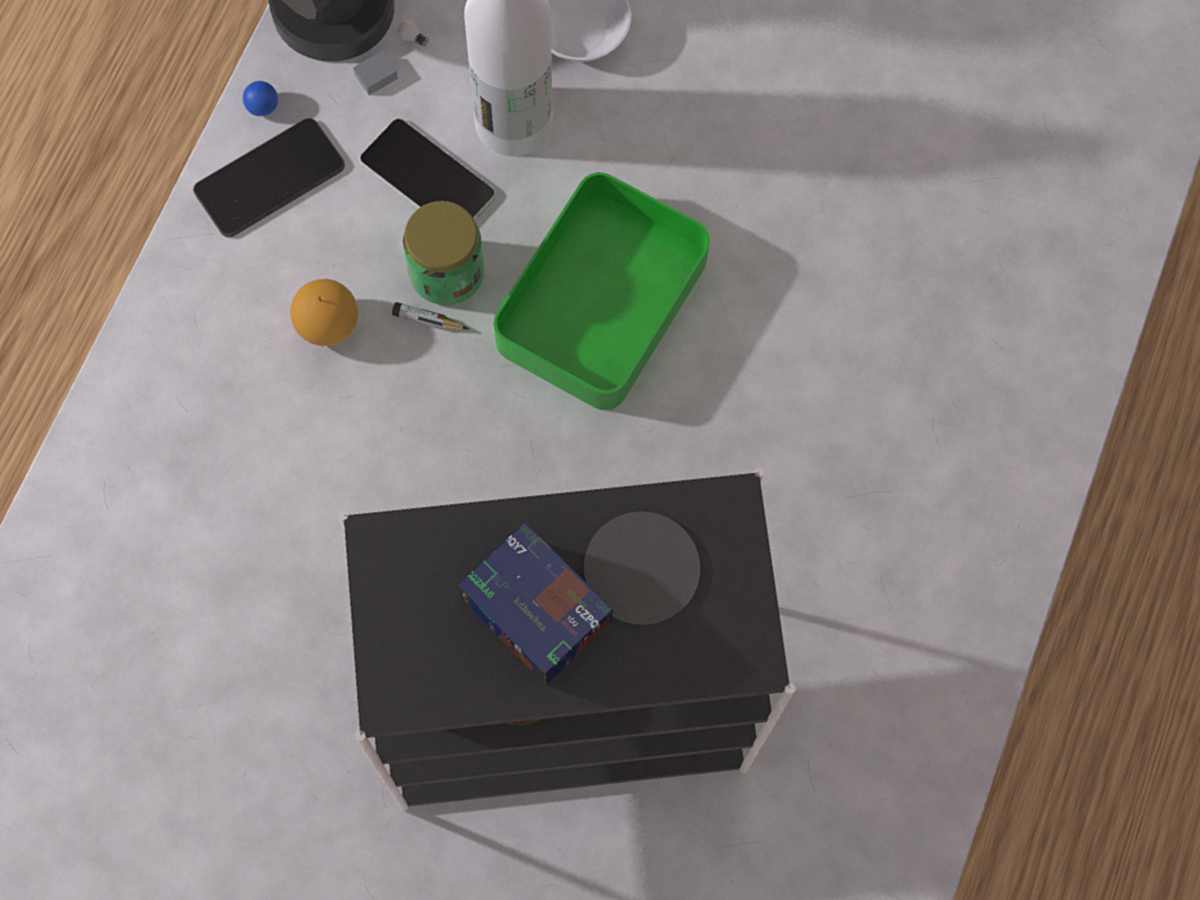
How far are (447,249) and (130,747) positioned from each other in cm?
60.5

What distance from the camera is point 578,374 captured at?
2.088m

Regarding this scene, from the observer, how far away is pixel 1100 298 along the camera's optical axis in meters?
2.128

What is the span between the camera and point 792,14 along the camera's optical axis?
2231 millimetres

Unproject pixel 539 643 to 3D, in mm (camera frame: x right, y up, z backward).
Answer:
(-47, -152, -1512)

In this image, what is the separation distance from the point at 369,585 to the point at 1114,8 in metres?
1.204

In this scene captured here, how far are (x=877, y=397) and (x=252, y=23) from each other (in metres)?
1.535

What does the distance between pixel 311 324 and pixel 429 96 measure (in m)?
0.327

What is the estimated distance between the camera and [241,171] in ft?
7.053

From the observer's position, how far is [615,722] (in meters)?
1.680

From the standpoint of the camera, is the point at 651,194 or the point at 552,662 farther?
the point at 651,194

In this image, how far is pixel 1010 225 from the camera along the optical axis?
7.065 feet

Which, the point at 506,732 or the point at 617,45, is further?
the point at 617,45

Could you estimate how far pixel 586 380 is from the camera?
2086mm

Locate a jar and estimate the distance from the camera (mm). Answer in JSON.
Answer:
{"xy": [443, 253], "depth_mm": 2022}

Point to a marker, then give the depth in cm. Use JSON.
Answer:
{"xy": [425, 316], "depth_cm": 209.3}

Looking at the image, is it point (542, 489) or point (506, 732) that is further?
point (542, 489)

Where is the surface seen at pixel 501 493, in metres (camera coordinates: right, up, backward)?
(-0.104, -0.046, -2.049)

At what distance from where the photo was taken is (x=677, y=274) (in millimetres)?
2126
